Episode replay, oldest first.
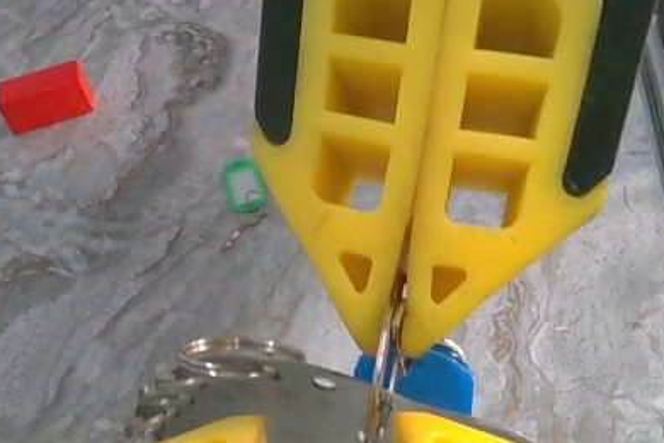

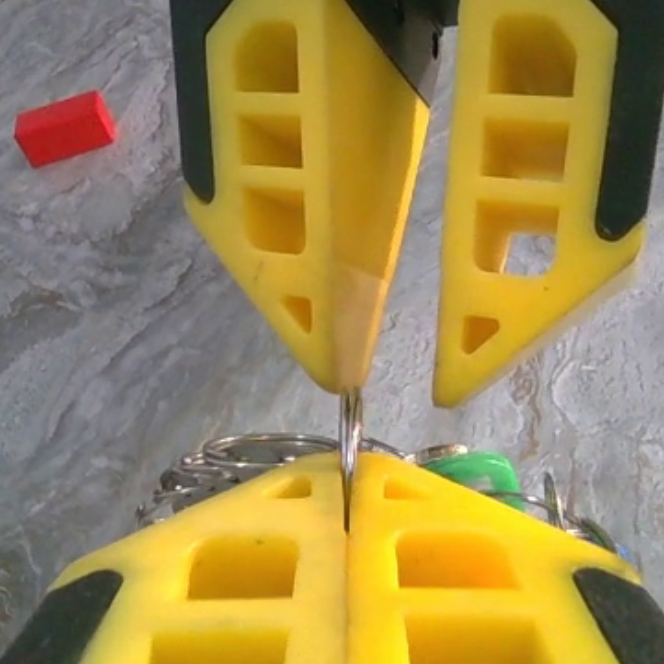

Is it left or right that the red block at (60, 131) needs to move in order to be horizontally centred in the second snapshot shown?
Right.
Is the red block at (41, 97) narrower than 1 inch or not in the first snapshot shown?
No.
